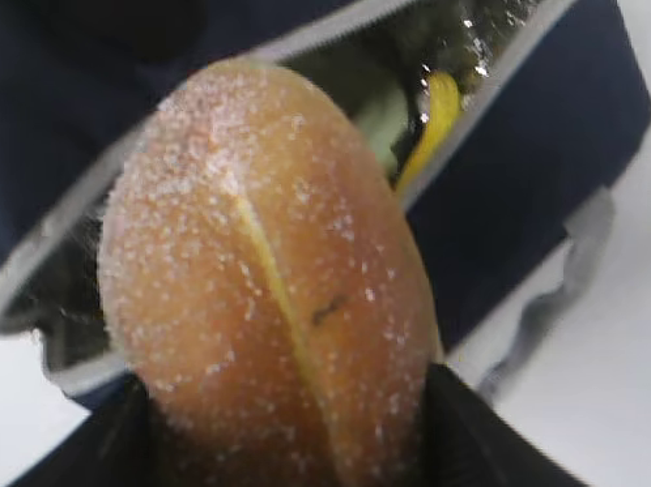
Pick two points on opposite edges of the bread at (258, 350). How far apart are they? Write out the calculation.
Physical span ≈ 5.1 cm
Edges: (143, 380), (433, 307)
Apparent span = sqrt((433 - 143)^2 + (380 - 307)^2) = 299 px
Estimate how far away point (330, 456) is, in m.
0.097
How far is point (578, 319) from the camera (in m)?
0.345
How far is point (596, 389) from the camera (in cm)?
33.5
